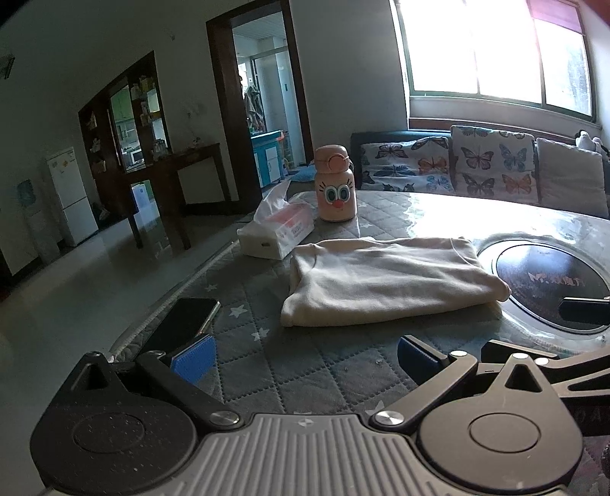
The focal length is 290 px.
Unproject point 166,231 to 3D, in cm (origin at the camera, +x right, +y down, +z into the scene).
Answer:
(-159.3, -41.3, 288.5)

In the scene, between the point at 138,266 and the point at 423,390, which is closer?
the point at 423,390

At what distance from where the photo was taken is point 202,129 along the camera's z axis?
2.454 m

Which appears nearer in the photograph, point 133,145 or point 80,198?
point 80,198

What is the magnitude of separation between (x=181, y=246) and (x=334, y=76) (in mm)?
1967

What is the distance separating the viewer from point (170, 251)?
2.390 meters

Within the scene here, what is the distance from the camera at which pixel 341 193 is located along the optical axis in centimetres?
54.3

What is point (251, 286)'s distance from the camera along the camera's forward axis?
42.2 centimetres

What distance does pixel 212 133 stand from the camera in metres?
2.447

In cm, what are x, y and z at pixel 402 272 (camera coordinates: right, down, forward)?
(12.1, 0.5, 35.4)

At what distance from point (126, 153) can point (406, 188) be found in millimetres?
4083

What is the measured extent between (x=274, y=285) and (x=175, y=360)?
1.035 feet

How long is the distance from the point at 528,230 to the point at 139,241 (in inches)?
117.66

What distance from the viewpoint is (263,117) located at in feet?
12.521

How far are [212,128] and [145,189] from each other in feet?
6.213

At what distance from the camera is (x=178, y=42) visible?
2001 mm

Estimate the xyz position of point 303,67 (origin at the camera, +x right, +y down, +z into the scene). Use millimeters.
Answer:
(-41, -1595, 1849)

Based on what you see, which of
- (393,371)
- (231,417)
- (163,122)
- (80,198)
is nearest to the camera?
(231,417)

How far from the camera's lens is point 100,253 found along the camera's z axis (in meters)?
2.747

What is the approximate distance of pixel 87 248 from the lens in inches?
118.76

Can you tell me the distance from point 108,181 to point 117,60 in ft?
6.009

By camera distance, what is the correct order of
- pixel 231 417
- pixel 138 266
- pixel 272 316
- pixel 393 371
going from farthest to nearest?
pixel 138 266, pixel 272 316, pixel 393 371, pixel 231 417

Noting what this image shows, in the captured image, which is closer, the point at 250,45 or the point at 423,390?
the point at 423,390
